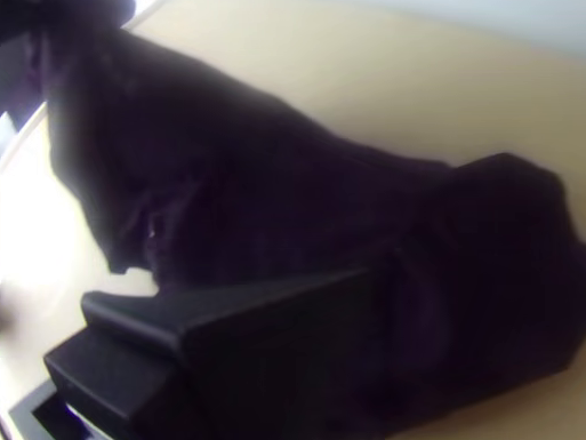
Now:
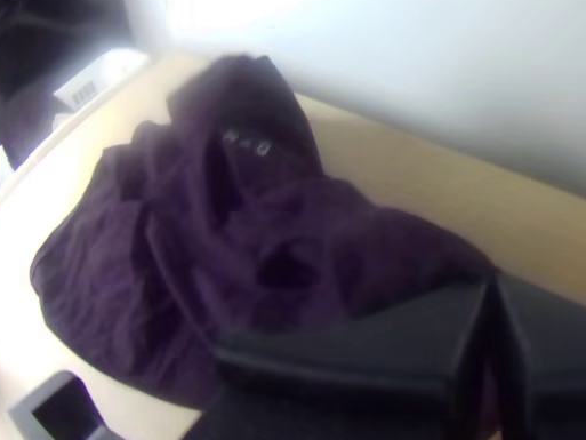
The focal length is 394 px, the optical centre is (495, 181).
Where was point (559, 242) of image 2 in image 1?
[552, 86]
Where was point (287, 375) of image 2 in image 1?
on the gripper
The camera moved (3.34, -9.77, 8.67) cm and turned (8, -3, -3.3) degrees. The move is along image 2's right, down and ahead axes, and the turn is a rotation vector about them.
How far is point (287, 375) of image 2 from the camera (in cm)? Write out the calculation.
Same point in image 1: it moves with the camera, so can't triangulate
Depth ≈ 3.5 cm
